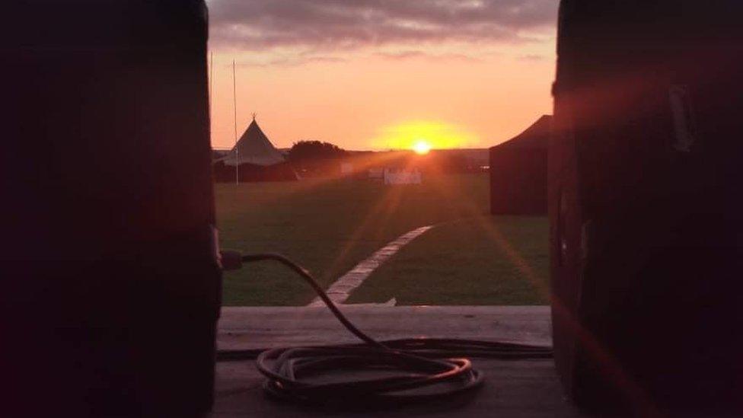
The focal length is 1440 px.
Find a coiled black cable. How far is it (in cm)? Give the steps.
Pixel: (372, 355)
Edges: (217, 352), (550, 357)
Span in the image = √((550 - 217)² + (357 - 352)²) = 333 px
True span ≈ 75.0 cm
Distance = focal length · true span / span in the image = 1440 · 75.0 / 333 = 324.3 cm
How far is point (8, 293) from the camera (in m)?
2.99
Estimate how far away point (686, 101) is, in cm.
302.4
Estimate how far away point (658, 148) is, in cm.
300.7
